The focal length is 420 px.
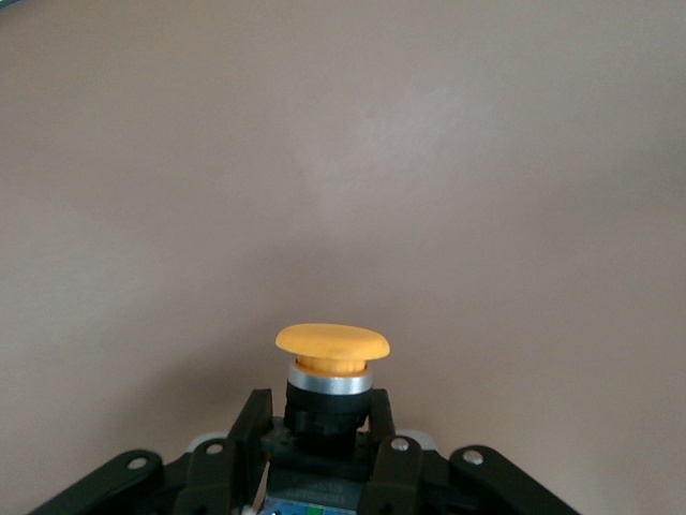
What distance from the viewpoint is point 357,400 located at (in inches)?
5.31

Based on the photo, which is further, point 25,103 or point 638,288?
point 638,288

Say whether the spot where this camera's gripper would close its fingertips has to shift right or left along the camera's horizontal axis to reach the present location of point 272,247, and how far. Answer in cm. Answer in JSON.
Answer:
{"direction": "left", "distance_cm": 7.3}

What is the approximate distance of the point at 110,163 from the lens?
460mm

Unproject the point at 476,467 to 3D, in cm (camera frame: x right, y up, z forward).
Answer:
(3.3, -5.2, 10.3)

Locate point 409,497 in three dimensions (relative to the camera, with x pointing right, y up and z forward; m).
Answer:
(0.014, -0.051, 0.089)

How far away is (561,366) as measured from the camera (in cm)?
50.5

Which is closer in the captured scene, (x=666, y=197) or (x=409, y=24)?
(x=409, y=24)

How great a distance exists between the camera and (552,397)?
0.510 meters

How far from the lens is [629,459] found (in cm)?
52.3

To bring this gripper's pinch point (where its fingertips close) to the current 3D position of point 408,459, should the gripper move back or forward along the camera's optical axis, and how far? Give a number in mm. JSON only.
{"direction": "back", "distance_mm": 54}

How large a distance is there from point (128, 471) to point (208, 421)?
439mm

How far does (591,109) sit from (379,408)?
472 millimetres

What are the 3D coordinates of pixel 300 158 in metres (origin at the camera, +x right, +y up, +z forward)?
(-0.050, 0.113, 0.464)

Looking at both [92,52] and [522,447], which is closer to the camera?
[92,52]

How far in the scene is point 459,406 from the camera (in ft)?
1.669

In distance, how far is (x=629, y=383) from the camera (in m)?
0.509

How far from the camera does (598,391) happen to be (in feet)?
1.672

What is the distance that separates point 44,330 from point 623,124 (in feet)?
2.332

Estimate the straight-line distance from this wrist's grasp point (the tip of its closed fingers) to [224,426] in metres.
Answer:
0.395

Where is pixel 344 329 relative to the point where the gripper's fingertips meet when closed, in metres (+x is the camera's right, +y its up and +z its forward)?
(0.010, 0.035, -0.016)

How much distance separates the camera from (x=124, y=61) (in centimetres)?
44.6

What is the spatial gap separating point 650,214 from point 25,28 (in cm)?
72.6

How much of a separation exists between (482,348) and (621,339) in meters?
0.171

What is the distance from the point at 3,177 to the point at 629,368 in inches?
30.23
